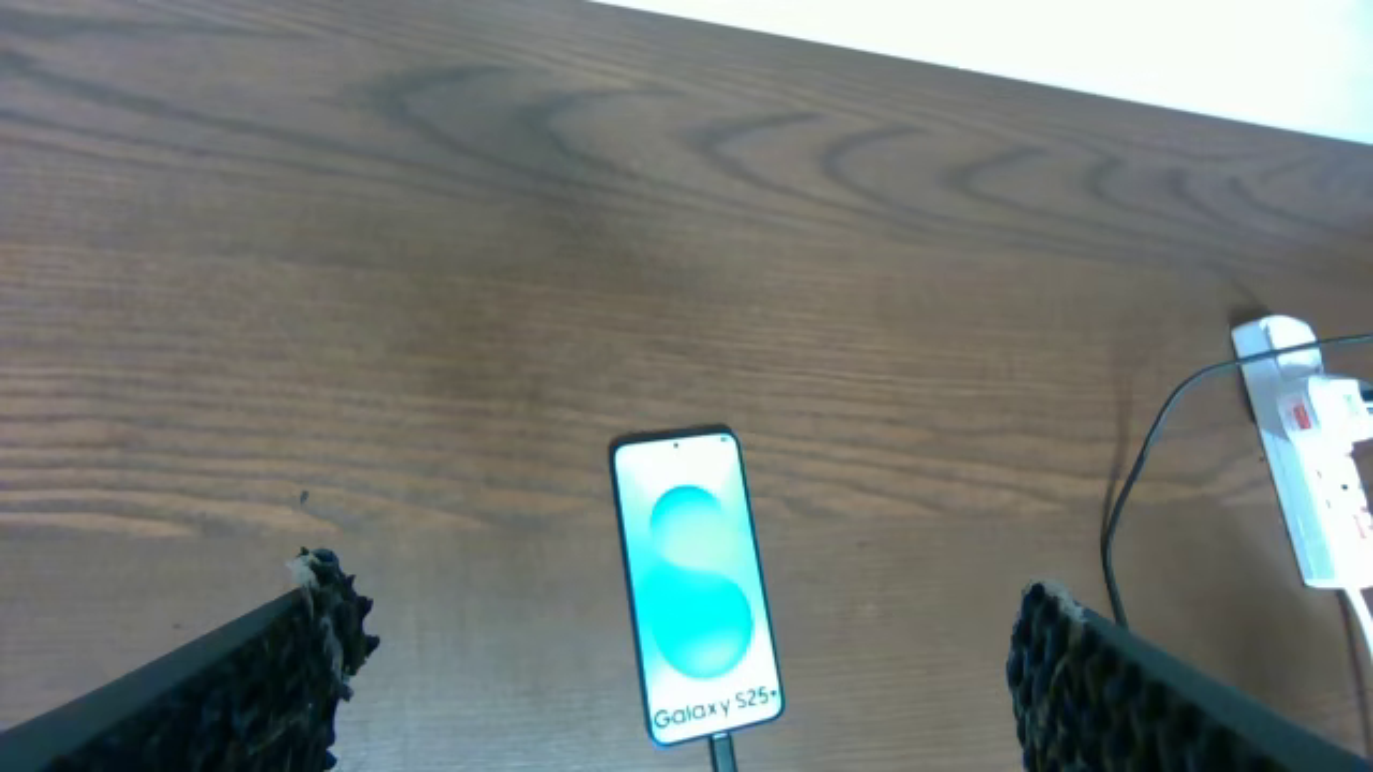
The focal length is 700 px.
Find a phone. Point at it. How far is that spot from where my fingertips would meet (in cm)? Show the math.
Where the fingertips would meet: pixel (685, 633), depth ≈ 9.5 cm
Phone: pixel (689, 543), depth ≈ 38.0 cm
Ahead = object depth − fingertip depth = 38.0 − 9.5 = 28.5 cm
Right of the fingertips ≈ -0.1 cm
Down from the fingertips ≈ 5.2 cm
Straight-line distance = √(ahead² + right² + down²) = √(28.5² + (-0.1)² + 5.2²) = 29.0 cm
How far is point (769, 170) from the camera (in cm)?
47.2
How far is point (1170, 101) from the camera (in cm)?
61.8
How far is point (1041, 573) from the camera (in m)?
0.447
